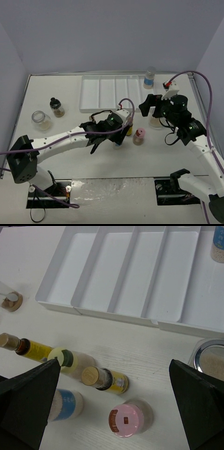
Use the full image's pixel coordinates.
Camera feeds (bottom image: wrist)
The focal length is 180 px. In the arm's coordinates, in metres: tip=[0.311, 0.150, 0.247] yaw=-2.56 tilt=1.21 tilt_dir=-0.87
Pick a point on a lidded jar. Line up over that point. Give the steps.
Lidded jar: at (220, 361)
Spot straight below the gripper: (152, 386)
Offset right in the image ≈ 0.130 m
Offset up in the image ≈ 0.040 m
Image right, in the arm's axes = (cos(yaw), sin(yaw)) = (cos(-2.56), sin(-2.56)) = (-0.836, -0.549)
Image up, in the arm's axes = (-sin(yaw), cos(yaw)) = (0.549, -0.836)
Move = offset right × image right + offset up × image up = 0.130 × (-0.836, -0.549) + 0.040 × (0.549, -0.836) = (-0.087, -0.105) m
Goal = tip + move = (0.311, 0.150) + (-0.087, -0.105) = (0.224, 0.045) m
Distance to move = √((-0.087)² + (-0.105)²) = 0.136 m
Lined up before the move (within 0.02 m)? 0.136 ≥ 0.02, so no
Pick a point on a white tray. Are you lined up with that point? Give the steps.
White tray: at (106, 312)
Spot straight below the gripper: (152, 386)
Offset right in the image ≈ -0.086 m
Offset up in the image ≈ 0.163 m
Image right, in the arm's axes = (cos(yaw), sin(yaw)) = (cos(-2.56), sin(-2.56)) = (-0.836, -0.549)
Image up, in the arm's axes = (-sin(yaw), cos(yaw)) = (0.549, -0.836)
Move = offset right × image right + offset up × image up = -0.086 × (-0.836, -0.549) + 0.163 × (0.549, -0.836) = (0.161, -0.089) m
Goal = tip + move = (0.311, 0.150) + (0.161, -0.089) = (0.472, 0.061) m
Distance to move = √(0.161² + (-0.089)²) = 0.184 m
Lined up (within 0.02 m)? 0.184 ≥ 0.02, so no
